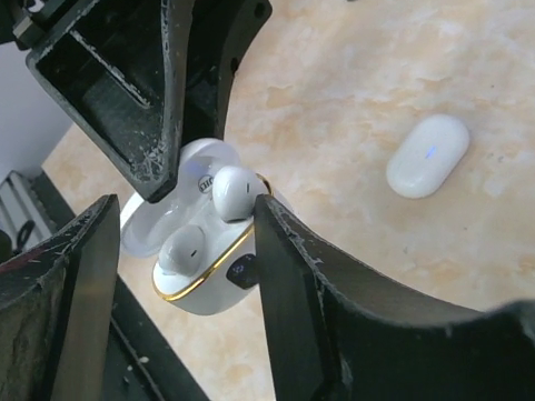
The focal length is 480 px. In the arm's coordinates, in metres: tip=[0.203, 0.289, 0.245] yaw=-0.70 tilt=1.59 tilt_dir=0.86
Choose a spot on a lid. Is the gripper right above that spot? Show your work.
Lid: pixel (152, 220)
Spot straight below the gripper: (222, 229)
Gap right in the image ≈ -0.022 m
Gap up in the image ≈ 0.006 m
Image right, in the arm's axes = (cos(yaw), sin(yaw)) = (cos(-0.70), sin(-0.70)) = (0.765, -0.644)
Image up, in the arm's axes = (-sin(yaw), cos(yaw)) = (0.644, 0.765)
Move = gap right · image right + gap up · image up = -0.022 · (0.765, -0.644) + 0.006 · (0.644, 0.765) = (-0.013, 0.019) m
New position = tip + move = (0.203, 0.289) + (-0.013, 0.019) = (0.190, 0.308) m
Length of the move = √((-0.013)² + 0.019²) = 0.023 m
Lined up (within 0.02 m)? 0.023 ≥ 0.02, so no
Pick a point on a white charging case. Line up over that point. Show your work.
White charging case: pixel (205, 292)
Spot straight below the gripper: (222, 229)
Gap right in the image ≈ -0.013 m
Gap up in the image ≈ -0.016 m
Image right, in the arm's axes = (cos(yaw), sin(yaw)) = (cos(-0.70), sin(-0.70)) = (0.765, -0.644)
Image up, in the arm's axes = (-sin(yaw), cos(yaw)) = (0.644, 0.765)
Move = gap right · image right + gap up · image up = -0.013 · (0.765, -0.644) + (-0.016) · (0.644, 0.765) = (-0.020, -0.004) m
New position = tip + move = (0.203, 0.289) + (-0.020, -0.004) = (0.183, 0.285) m
Length of the move = √((-0.020)² + (-0.004)²) = 0.02040 m
Lined up before moving (within 0.02 m)? 0.02040 ≥ 0.02, so no
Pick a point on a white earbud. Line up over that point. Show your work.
White earbud: pixel (237, 183)
Spot straight below the gripper: (222, 229)
Gap right in the image ≈ 0.011 m
Gap up in the image ≈ 0.010 m
Image right, in the arm's axes = (cos(yaw), sin(yaw)) = (cos(-0.70), sin(-0.70)) = (0.765, -0.644)
Image up, in the arm's axes = (-sin(yaw), cos(yaw)) = (0.644, 0.765)
Move = gap right · image right + gap up · image up = 0.011 · (0.765, -0.644) + 0.010 · (0.644, 0.765) = (0.015, 0.001) m
New position = tip + move = (0.203, 0.289) + (0.015, 0.001) = (0.218, 0.290) m
Length of the move = √(0.015² + 0.001²) = 0.015 m
Lined up before moving (within 0.02 m)? 0.015 < 0.02, so yes
